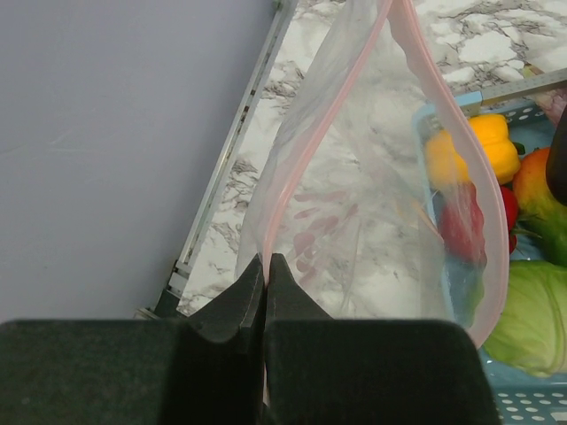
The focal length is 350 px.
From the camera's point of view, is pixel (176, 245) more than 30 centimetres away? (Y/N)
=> Y
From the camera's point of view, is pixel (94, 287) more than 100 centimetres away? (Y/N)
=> N
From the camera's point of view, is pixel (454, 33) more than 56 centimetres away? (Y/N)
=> N
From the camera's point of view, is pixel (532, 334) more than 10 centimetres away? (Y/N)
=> Y
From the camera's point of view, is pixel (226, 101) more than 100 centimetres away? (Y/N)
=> N
